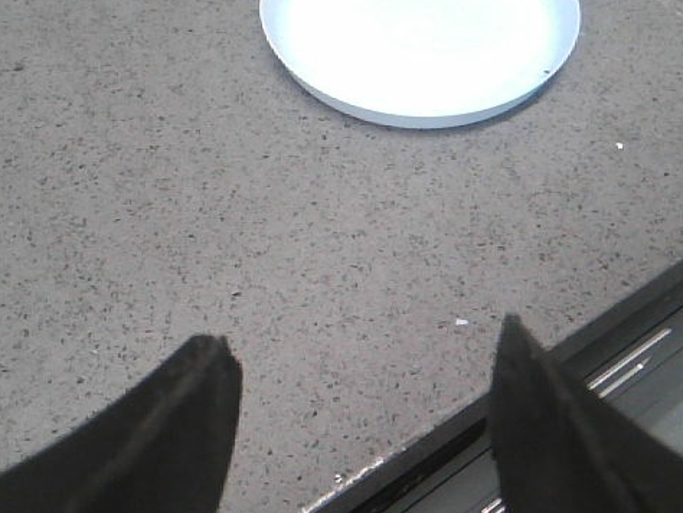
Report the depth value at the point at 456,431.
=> 308 millimetres
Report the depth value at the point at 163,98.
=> 391 millimetres
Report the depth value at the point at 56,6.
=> 437 millimetres
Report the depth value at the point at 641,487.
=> 75 millimetres
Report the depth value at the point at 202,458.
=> 105 millimetres
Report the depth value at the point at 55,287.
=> 328 millimetres
